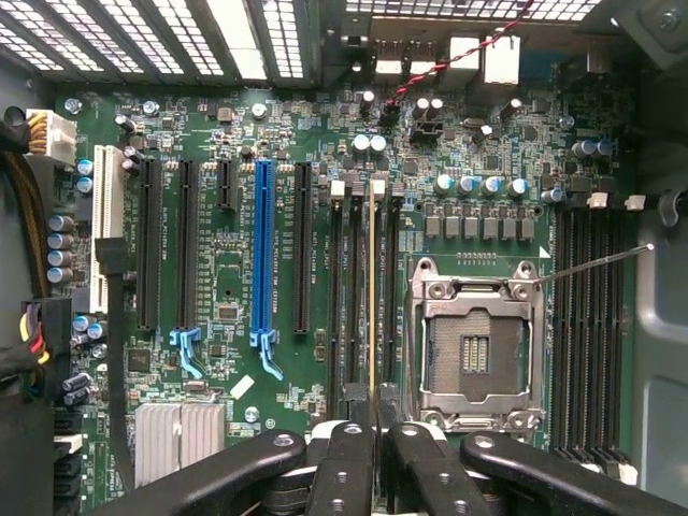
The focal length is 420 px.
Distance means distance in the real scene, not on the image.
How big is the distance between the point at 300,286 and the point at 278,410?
69 mm

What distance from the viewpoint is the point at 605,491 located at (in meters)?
0.083

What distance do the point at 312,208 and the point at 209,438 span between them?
133mm

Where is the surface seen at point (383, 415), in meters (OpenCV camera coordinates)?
(0.013, 0.047, 0.131)

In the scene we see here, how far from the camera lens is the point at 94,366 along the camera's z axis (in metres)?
0.228

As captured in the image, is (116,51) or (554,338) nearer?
(116,51)

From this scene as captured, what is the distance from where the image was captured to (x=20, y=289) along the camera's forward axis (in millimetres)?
215

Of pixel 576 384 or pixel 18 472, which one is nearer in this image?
pixel 18 472

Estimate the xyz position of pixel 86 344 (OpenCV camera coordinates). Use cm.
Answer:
(-13.9, 4.4, 22.7)

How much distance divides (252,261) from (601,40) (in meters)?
0.211

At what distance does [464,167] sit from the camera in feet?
0.767

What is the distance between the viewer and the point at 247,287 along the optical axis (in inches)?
9.06

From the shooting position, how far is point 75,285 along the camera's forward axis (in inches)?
8.94

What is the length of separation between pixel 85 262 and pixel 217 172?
0.088 metres

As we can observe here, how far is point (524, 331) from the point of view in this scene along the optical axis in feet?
0.764

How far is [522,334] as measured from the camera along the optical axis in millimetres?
233

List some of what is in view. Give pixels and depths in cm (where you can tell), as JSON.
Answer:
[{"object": "ram", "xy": [373, 282]}, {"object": "processor socket", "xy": [475, 347], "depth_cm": 23.2}]
